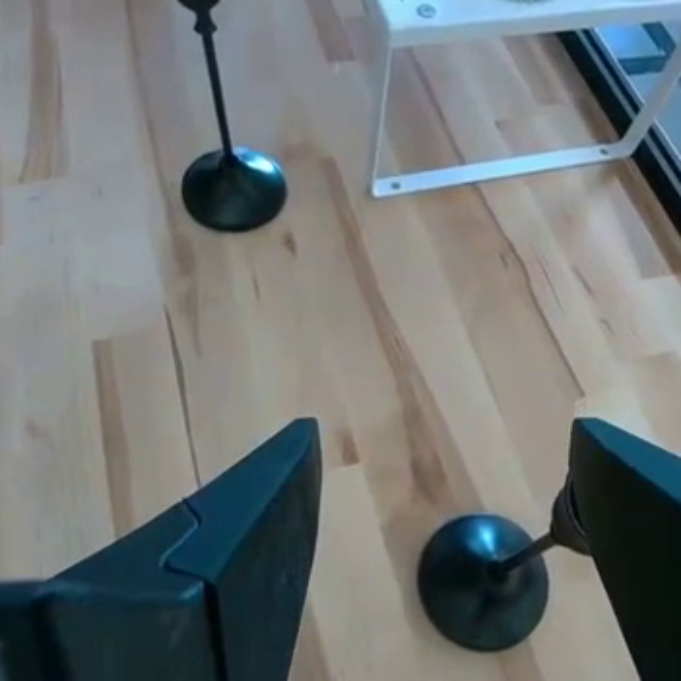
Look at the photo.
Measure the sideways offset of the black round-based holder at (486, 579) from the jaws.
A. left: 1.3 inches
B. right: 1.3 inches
B
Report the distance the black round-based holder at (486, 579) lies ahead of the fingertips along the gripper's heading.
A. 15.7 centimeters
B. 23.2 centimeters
A
